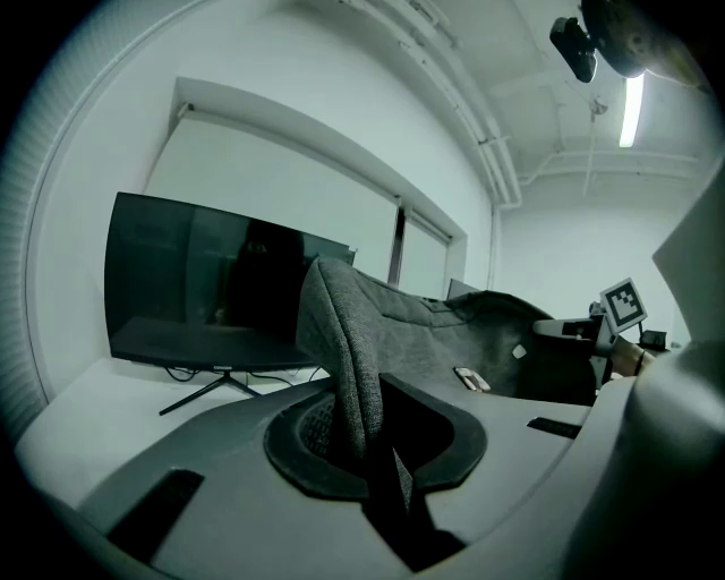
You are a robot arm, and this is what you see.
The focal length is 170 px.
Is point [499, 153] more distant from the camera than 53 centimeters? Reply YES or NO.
YES

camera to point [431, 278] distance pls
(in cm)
Around 143.9 centimeters.

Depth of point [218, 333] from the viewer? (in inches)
Maybe 12.0 inches.

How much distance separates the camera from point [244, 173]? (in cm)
Looks like 52.3 centimeters.

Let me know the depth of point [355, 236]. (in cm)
Roughly 87.7 centimeters from the viewpoint.

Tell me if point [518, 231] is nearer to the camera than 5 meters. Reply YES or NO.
YES

